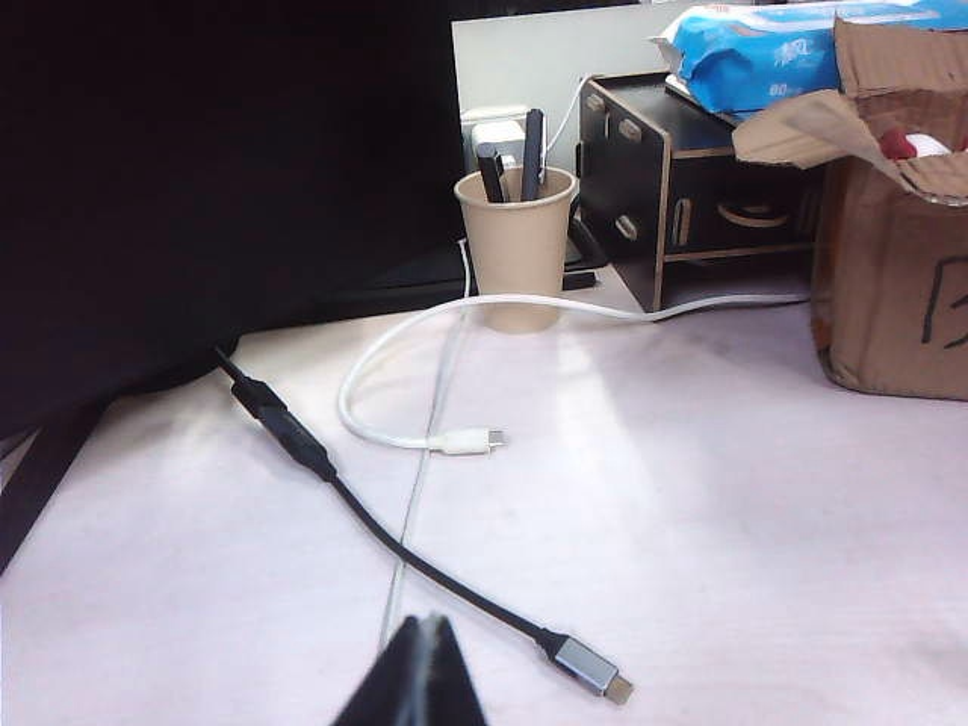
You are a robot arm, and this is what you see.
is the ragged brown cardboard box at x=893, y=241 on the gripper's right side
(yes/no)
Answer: yes
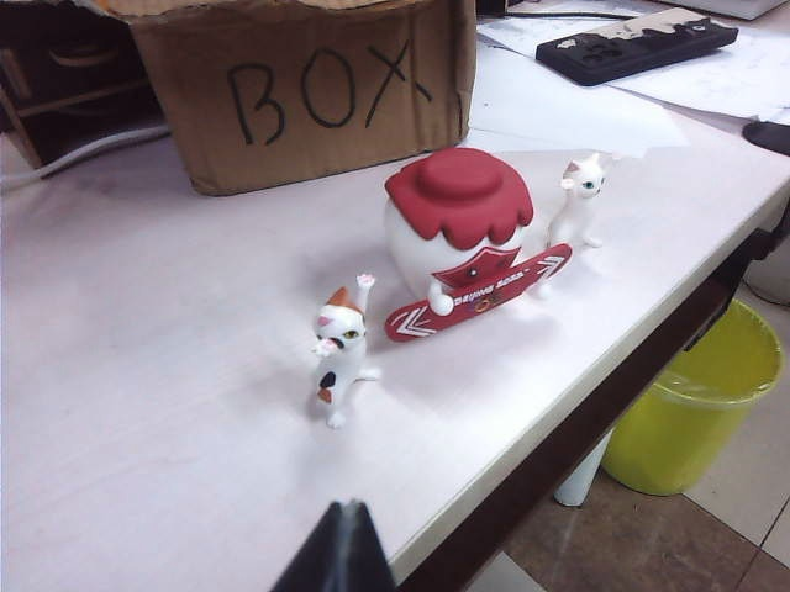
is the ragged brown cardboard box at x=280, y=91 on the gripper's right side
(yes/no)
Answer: no
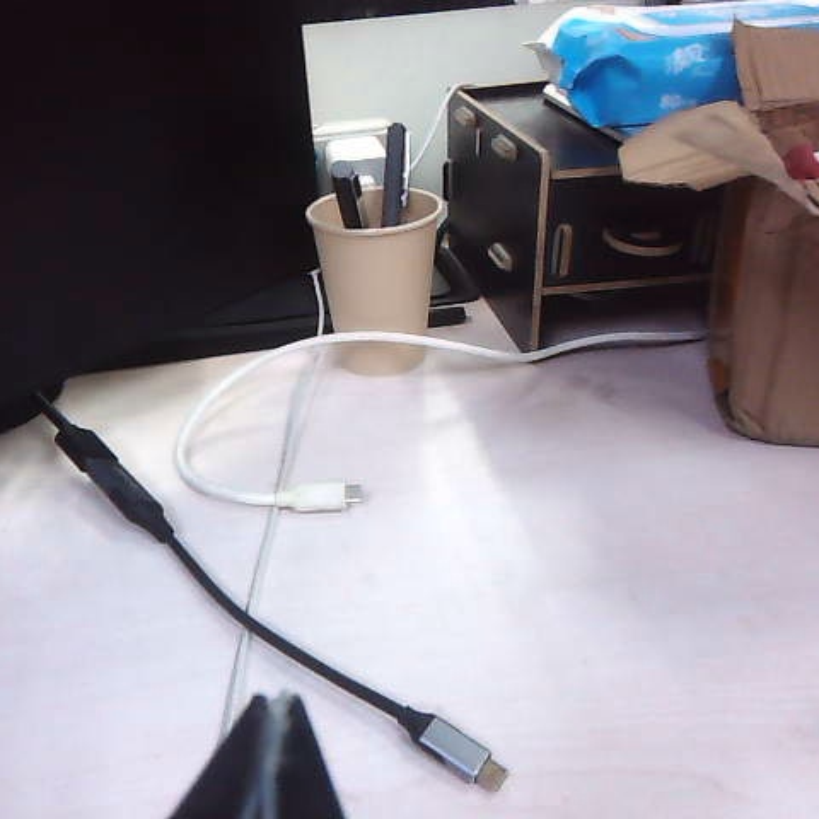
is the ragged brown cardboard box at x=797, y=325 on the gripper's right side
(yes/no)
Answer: yes
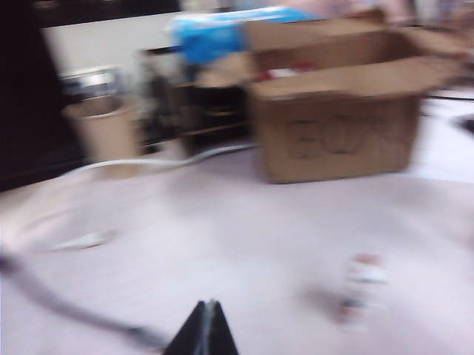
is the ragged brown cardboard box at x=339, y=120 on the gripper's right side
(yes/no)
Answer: yes
